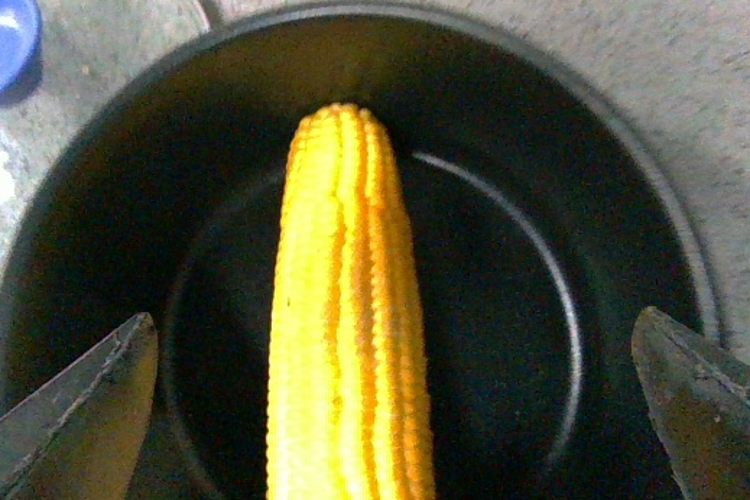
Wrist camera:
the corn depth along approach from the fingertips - 1.8in
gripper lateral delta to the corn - 0.3in to the left
